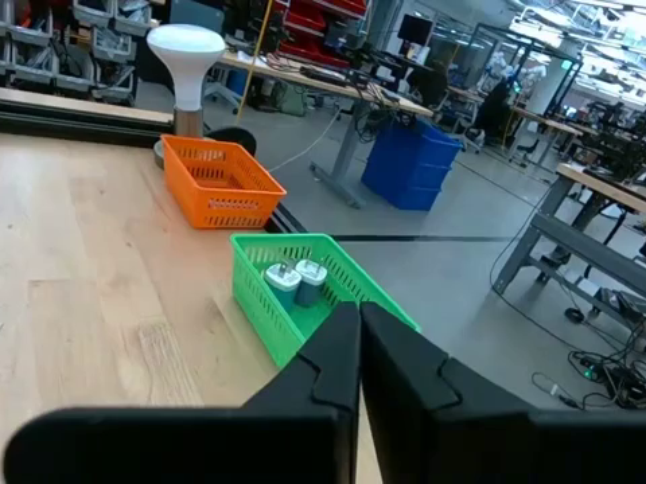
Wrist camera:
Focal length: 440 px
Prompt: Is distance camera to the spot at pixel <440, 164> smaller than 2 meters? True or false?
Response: false

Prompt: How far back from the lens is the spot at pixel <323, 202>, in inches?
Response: Around 116.6 inches.

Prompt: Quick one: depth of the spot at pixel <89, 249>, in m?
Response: Roughly 0.397 meters.

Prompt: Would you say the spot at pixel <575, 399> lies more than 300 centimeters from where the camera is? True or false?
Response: false

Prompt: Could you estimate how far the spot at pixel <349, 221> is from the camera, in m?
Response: That's 2.808 meters.

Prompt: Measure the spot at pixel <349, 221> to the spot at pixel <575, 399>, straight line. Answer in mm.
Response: It comes to 1539 millimeters.

